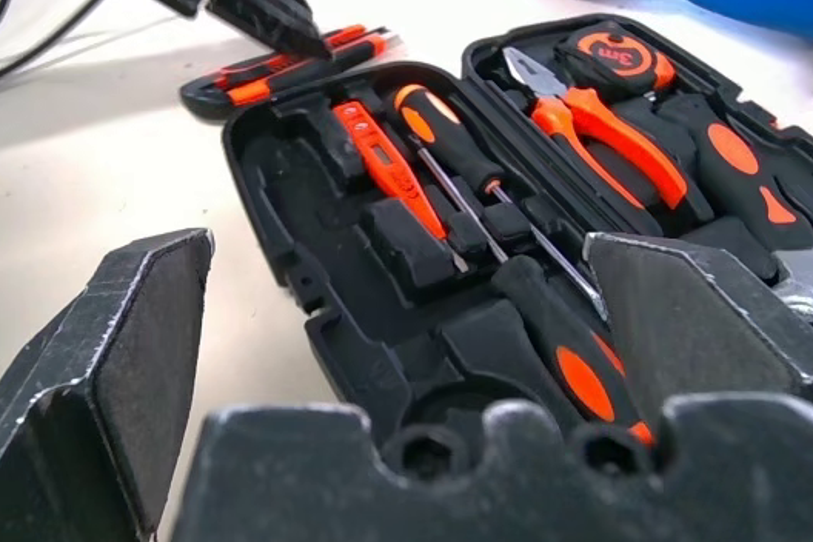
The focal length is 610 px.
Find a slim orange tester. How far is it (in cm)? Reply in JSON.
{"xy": [384, 165], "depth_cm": 30.0}
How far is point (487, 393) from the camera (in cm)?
22.7
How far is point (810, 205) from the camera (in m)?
0.288
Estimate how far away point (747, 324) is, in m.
0.064
